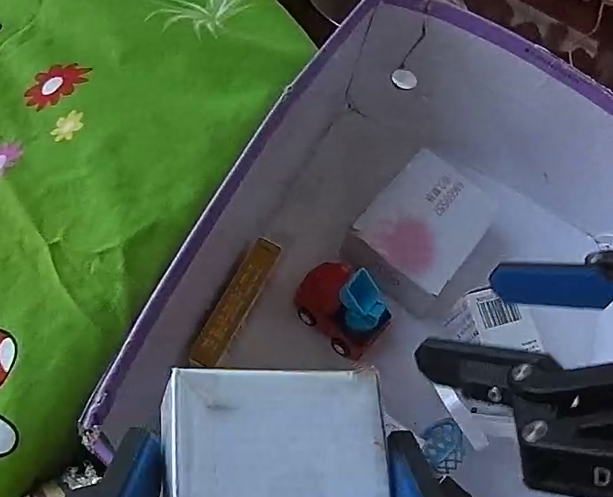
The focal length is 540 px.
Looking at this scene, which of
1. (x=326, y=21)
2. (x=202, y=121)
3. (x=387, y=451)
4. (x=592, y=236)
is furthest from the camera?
(x=326, y=21)

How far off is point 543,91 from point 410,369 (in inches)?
7.80

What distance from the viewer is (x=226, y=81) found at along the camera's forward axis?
0.838ft

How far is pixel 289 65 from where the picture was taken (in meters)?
0.269

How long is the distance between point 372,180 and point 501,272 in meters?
0.165

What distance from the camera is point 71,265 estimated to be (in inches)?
7.84

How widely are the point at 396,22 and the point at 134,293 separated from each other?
0.785 feet

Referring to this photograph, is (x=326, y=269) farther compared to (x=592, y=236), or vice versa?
(x=592, y=236)

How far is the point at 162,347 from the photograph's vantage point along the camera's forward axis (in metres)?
0.215

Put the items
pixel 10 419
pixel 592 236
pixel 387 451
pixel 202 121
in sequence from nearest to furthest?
pixel 387 451 → pixel 10 419 → pixel 202 121 → pixel 592 236

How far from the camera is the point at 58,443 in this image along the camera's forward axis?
17.3cm

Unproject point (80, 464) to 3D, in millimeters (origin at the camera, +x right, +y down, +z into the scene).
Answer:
(-85, 80, 178)

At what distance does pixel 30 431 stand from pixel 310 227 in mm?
218

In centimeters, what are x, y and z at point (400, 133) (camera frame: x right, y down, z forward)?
(7.0, -8.7, 39.5)

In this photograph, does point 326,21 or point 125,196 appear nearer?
point 125,196

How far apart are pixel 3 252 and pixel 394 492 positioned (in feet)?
0.592

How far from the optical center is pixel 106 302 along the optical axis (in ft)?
0.639

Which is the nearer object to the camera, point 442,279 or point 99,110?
point 99,110

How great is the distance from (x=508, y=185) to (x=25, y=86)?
0.332 metres

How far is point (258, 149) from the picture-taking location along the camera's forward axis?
0.780ft

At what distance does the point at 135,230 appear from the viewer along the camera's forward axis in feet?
0.687

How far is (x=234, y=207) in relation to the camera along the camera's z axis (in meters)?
0.235

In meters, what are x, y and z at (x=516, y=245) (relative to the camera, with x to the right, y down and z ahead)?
(0.150, -0.004, 0.366)
